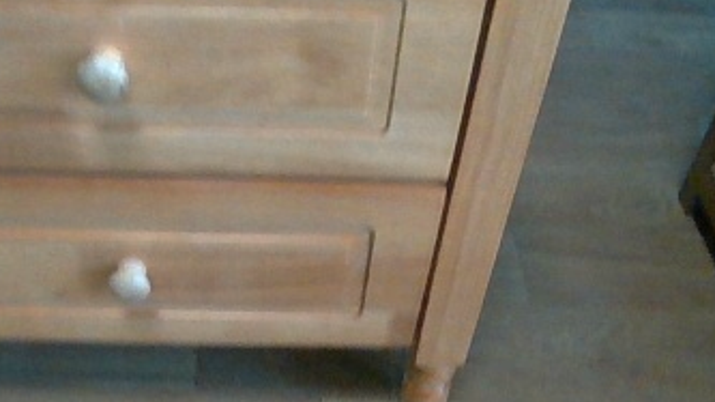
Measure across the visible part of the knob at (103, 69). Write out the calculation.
True span ≈ 2.6 cm
Endpoints: (103, 48), (103, 102)
Span in the image = 102 − 48 = 54 px
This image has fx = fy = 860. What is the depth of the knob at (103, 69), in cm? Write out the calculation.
Depth = focal length × true span / span in the image = 860 × 2.6 / 54 = 41.4 cm
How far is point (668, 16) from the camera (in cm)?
113.6
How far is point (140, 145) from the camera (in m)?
0.46
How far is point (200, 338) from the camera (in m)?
0.59
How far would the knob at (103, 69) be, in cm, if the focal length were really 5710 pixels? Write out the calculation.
Depth = focal length × true span / span in the image = 5710 × 2.6 / 54 = 274.9 cm
